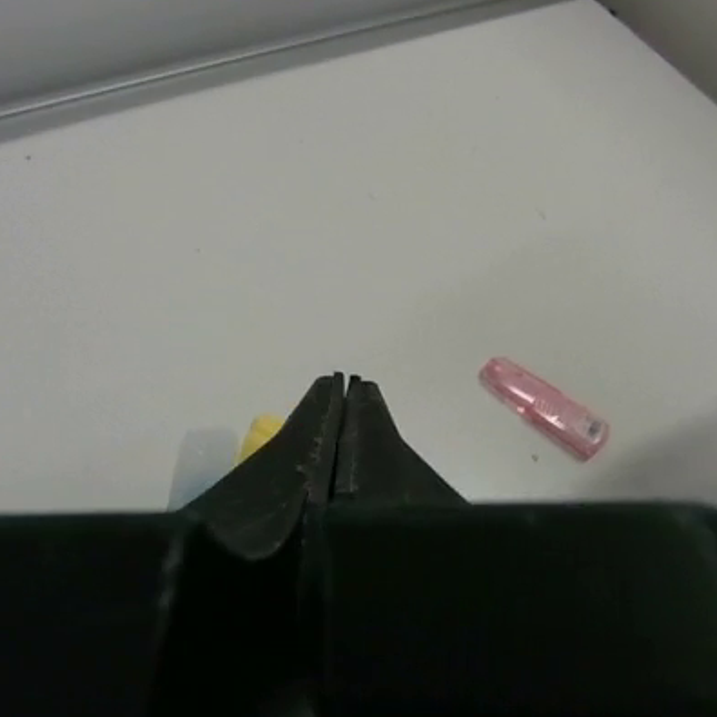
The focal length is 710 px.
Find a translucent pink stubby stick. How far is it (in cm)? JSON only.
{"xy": [559, 416], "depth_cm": 43.7}
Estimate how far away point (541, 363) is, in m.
0.468
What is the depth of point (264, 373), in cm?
42.3
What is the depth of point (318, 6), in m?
0.636
